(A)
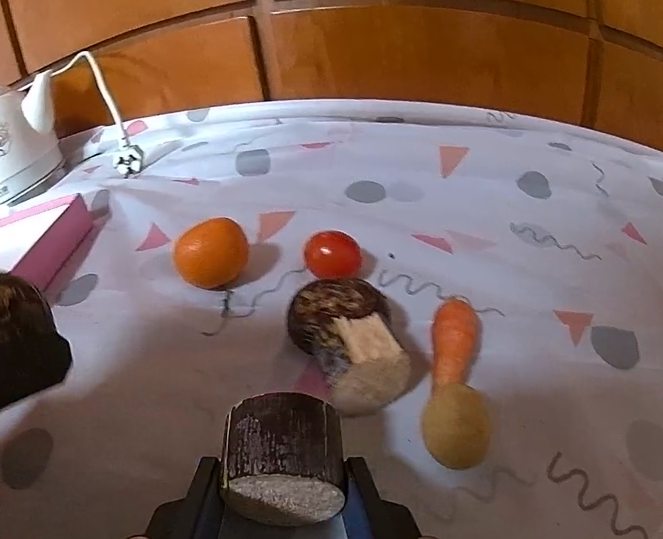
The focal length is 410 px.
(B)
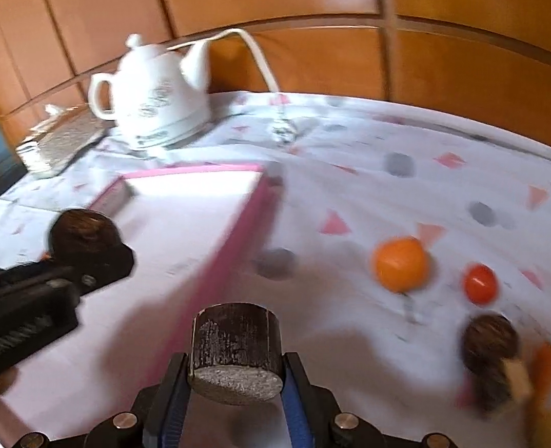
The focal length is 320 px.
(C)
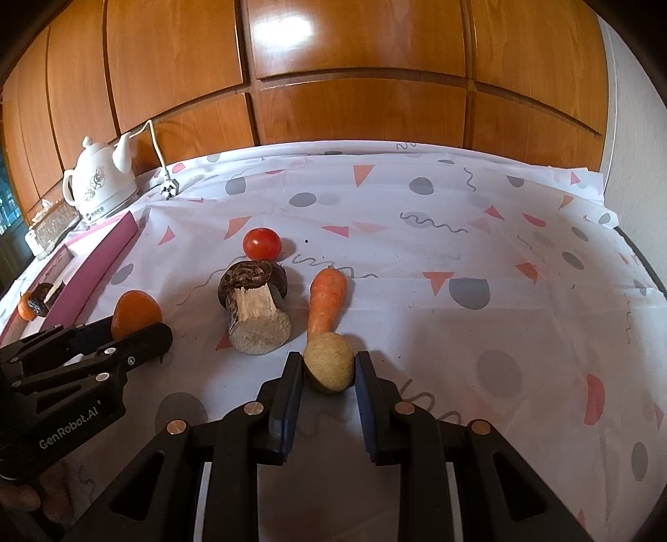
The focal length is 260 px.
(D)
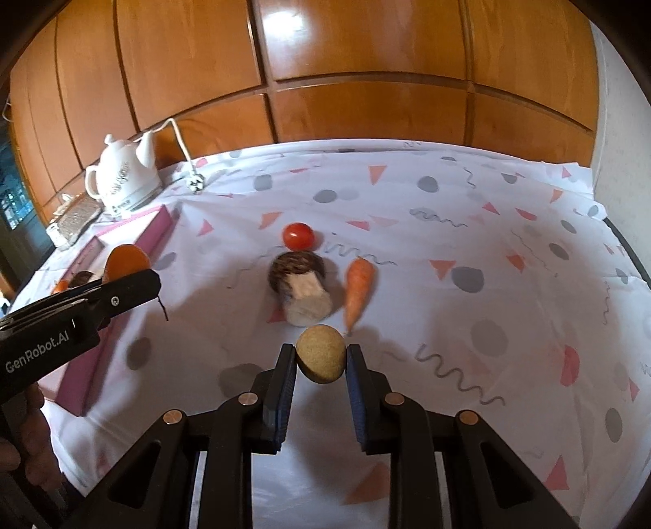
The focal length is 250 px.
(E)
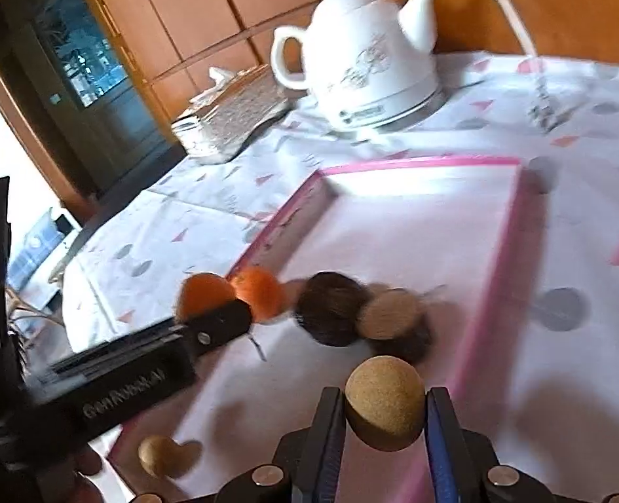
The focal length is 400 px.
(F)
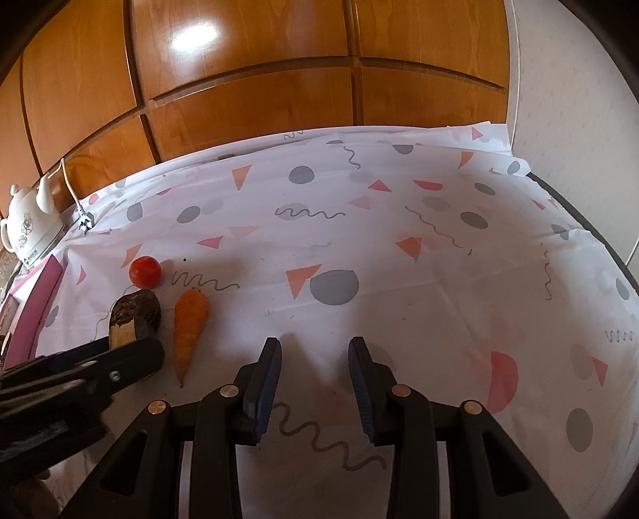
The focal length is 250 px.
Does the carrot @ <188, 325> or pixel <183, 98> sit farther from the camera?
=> Of the carrot @ <188, 325> and pixel <183, 98>, the more remote from the camera is pixel <183, 98>.
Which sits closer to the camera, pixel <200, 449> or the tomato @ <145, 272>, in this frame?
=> Looking at pixel <200, 449> and the tomato @ <145, 272>, what sits nearer the lens is pixel <200, 449>.
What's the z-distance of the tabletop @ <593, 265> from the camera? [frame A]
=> Along the camera's viewing axis, the tabletop @ <593, 265> is 23.0 centimeters out.
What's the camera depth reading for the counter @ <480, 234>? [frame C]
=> The camera depth at the counter @ <480, 234> is 20.7 centimeters.
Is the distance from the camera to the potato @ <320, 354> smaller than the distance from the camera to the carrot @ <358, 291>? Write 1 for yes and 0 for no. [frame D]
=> 1
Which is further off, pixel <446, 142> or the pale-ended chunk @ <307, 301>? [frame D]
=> As for pixel <446, 142> and the pale-ended chunk @ <307, 301>, the farther away is pixel <446, 142>.
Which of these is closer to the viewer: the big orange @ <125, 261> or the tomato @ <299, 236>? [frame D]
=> From the camera's viewpoint, the closer of the big orange @ <125, 261> and the tomato @ <299, 236> is the big orange.
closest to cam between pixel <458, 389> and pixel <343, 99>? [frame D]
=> Depth-wise, of pixel <458, 389> and pixel <343, 99>, the nearer is pixel <458, 389>.
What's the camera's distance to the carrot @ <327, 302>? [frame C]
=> The camera depth at the carrot @ <327, 302> is 13.9 centimeters.
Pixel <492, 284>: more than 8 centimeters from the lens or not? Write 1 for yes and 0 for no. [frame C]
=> 1
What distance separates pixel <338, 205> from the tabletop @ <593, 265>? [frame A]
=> The segment joining pixel <338, 205> and the tabletop @ <593, 265> has a length of 17.8 centimeters.
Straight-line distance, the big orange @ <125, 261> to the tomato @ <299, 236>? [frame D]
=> In the real scene, the big orange @ <125, 261> and the tomato @ <299, 236> are separated by 14.6 centimeters, point to point.
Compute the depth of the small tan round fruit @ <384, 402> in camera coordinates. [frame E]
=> The small tan round fruit @ <384, 402> sits 10.5 centimeters from the camera.
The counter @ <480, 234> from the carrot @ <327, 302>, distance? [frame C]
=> The straight-line distance between the counter @ <480, 234> and the carrot @ <327, 302> is 16.9 centimeters.
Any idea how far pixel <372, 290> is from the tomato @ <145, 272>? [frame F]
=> The distance separating pixel <372, 290> and the tomato @ <145, 272> is roughly 17.2 centimeters.
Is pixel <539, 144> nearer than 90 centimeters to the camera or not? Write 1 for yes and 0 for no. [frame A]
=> 1
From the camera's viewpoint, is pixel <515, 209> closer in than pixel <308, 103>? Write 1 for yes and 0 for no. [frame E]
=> 1
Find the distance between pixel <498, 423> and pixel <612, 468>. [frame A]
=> Pixel <498, 423> and pixel <612, 468> sit about 5.3 centimeters from each other.
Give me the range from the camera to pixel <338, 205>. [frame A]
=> The camera sees pixel <338, 205> at a depth of 29.0 centimeters.
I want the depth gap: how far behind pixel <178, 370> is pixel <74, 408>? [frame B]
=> From the camera, pixel <74, 408> is more distant than pixel <178, 370> by 5.5 centimeters.
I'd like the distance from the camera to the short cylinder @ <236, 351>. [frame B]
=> Seen from the camera, the short cylinder @ <236, 351> lies at a depth of 9.6 centimeters.
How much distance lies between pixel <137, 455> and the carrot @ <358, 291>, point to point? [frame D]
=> Between pixel <137, 455> and the carrot @ <358, 291>, the distance is 15.9 centimeters.
